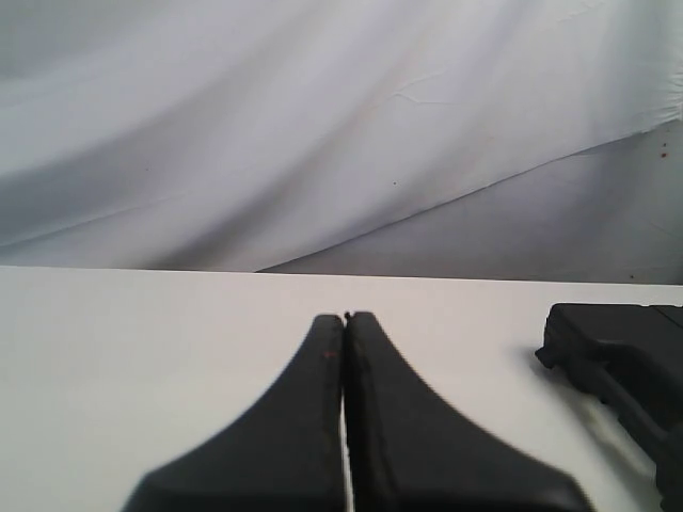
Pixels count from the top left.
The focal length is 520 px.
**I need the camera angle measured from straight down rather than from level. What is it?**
68 degrees

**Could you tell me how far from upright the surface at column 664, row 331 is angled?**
89 degrees

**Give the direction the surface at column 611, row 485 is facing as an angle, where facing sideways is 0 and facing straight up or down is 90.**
90 degrees

